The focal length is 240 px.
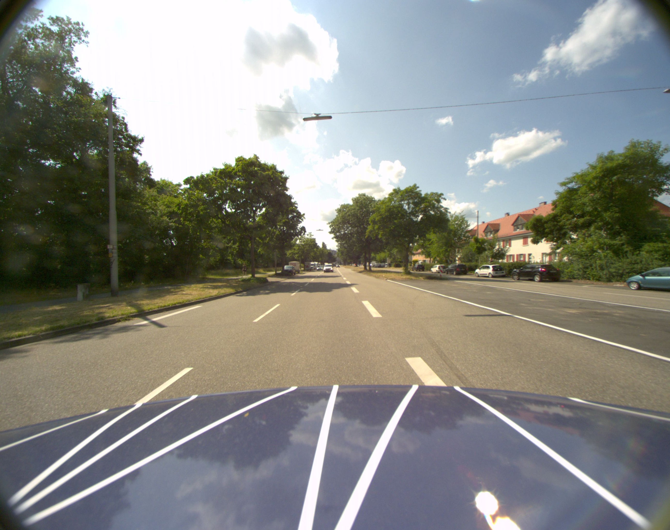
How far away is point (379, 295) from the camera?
463 inches

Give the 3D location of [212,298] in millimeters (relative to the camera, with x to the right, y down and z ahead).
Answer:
(-6302, 1574, 11984)

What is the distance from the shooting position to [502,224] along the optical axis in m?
49.3

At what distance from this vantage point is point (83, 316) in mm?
7565

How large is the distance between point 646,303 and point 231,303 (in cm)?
1703

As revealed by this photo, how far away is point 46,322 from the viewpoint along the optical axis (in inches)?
271

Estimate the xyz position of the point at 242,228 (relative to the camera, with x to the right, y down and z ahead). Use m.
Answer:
(-9.49, -3.91, 23.68)

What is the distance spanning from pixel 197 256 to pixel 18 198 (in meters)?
11.3

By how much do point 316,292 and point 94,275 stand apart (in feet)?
48.5

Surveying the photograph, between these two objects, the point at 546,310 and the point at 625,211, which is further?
the point at 625,211

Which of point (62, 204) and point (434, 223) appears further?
point (434, 223)

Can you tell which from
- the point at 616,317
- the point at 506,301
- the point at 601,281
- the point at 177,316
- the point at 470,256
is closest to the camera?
the point at 616,317

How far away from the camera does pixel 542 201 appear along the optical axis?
40.8 meters

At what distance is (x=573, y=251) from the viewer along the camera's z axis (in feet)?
66.9

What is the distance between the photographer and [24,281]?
1478 cm

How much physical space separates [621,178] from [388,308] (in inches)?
797

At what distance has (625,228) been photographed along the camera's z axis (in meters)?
17.2

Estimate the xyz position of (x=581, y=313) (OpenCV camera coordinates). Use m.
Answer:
(7.53, 1.39, 7.22)

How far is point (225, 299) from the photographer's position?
42.3 ft

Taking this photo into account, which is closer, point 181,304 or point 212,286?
point 181,304

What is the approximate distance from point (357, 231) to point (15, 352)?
4004cm

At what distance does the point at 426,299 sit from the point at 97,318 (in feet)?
38.4

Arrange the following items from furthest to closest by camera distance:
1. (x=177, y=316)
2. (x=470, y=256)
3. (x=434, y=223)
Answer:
(x=470, y=256)
(x=434, y=223)
(x=177, y=316)
